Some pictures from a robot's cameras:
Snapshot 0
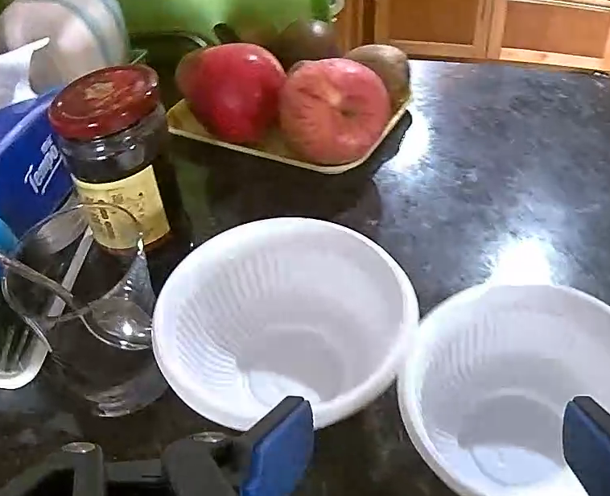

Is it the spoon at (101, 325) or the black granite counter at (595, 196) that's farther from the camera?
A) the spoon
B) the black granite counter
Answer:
B
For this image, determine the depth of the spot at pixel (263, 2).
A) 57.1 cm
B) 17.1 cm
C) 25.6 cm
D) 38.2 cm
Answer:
A
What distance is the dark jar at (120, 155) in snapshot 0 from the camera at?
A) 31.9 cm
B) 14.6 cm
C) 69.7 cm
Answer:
A
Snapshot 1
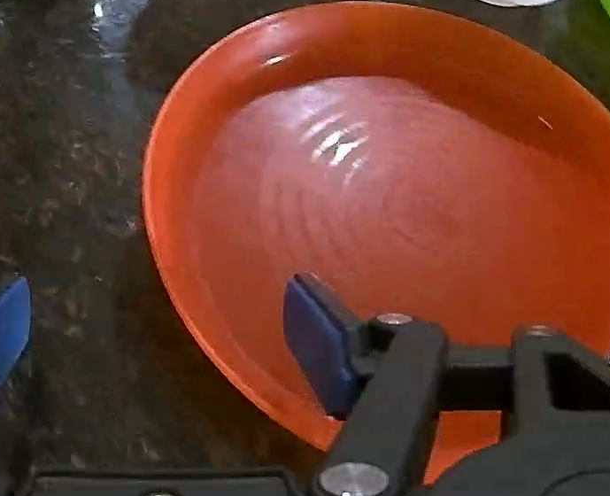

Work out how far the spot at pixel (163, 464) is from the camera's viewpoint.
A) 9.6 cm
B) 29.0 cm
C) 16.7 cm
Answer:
C
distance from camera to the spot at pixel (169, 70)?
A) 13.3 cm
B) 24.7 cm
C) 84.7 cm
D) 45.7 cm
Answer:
B
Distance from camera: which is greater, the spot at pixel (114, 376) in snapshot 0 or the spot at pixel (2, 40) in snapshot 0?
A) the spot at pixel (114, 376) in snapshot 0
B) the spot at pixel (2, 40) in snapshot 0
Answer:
B
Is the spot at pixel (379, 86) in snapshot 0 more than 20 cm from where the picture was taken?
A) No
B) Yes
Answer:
B
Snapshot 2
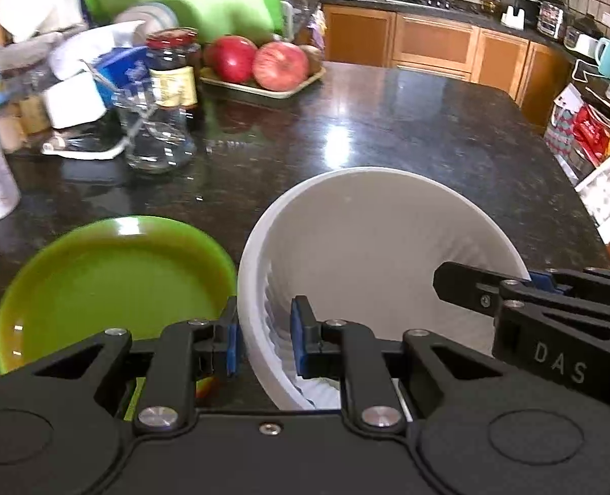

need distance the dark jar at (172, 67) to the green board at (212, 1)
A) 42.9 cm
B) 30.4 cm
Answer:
B
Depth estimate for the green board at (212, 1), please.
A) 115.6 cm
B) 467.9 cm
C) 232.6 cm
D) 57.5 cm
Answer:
D
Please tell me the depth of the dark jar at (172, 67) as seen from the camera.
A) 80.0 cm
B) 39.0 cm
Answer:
B
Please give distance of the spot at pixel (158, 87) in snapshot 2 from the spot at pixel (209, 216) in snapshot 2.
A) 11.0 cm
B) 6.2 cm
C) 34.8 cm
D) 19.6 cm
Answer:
D
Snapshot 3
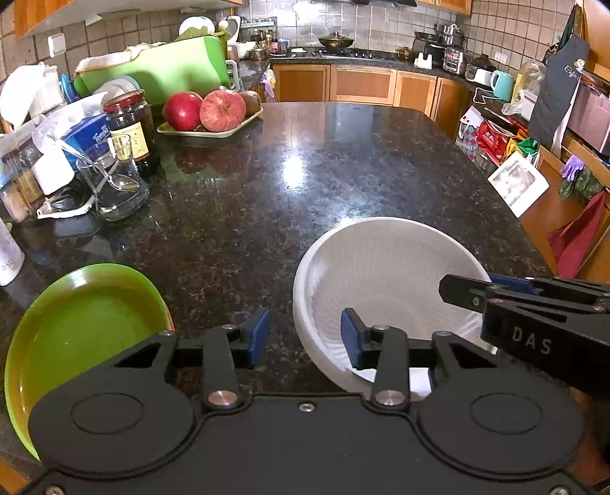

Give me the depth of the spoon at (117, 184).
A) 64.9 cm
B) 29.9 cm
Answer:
B
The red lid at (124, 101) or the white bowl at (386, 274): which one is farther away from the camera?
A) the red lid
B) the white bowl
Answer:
A
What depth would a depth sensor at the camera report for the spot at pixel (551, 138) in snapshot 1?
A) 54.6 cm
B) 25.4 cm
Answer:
B
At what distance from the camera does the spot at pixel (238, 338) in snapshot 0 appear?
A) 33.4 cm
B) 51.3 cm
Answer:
A
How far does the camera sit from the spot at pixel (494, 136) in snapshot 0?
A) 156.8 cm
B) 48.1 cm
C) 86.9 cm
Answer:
B
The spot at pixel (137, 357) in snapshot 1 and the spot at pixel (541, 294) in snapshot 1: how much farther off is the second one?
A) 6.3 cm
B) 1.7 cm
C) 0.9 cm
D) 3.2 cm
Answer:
D
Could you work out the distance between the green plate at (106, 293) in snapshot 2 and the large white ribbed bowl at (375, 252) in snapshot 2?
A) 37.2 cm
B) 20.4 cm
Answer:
B
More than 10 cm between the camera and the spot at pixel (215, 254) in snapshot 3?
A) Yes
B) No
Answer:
A
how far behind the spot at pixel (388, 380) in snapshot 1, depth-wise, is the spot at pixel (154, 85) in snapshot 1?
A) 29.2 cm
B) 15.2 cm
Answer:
B
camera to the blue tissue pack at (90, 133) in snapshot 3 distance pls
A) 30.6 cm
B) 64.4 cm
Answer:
A
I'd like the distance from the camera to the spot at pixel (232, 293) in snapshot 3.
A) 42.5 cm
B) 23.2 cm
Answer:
B
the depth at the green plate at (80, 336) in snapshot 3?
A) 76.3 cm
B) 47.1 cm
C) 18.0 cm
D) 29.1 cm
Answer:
C
